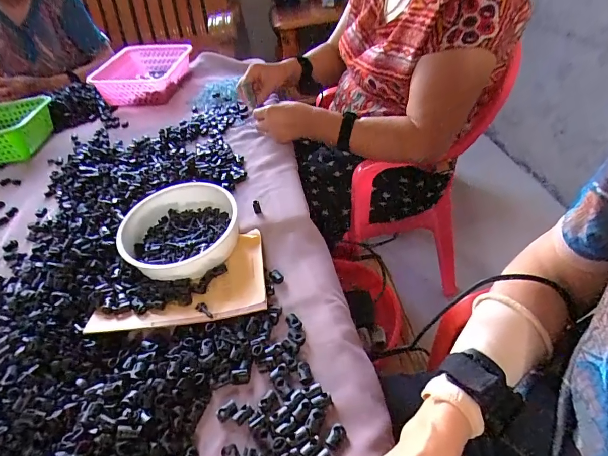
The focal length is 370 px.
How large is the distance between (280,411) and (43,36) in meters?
1.353

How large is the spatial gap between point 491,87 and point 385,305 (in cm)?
44.4

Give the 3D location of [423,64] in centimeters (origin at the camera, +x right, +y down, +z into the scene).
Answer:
(19.5, -26.6, 60.5)

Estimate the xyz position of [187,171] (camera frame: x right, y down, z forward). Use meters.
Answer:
(-0.205, -0.099, 0.651)

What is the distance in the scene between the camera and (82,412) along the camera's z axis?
34.4 centimetres

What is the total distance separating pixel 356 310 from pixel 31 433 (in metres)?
0.499

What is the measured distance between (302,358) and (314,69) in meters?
0.845

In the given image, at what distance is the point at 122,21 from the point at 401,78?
7.034 ft

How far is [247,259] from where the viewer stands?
19.91 inches

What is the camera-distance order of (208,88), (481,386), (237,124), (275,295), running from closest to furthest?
1. (481,386)
2. (275,295)
3. (237,124)
4. (208,88)

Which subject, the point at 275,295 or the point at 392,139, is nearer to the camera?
the point at 275,295

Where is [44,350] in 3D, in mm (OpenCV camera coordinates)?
(-281, 133, 402)

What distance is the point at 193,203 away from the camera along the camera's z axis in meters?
0.585

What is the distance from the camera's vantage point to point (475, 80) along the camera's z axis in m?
0.642

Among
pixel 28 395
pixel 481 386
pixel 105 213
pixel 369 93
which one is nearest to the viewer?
pixel 481 386

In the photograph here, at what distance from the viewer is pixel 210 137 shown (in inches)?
31.46

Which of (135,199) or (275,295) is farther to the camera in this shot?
(135,199)

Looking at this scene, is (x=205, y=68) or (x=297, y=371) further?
(x=205, y=68)

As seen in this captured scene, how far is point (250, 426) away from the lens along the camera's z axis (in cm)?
34.5

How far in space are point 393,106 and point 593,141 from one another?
2.899ft

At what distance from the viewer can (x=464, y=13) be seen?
559 mm

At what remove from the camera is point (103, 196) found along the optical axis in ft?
2.014

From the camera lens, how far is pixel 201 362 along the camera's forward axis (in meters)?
0.392
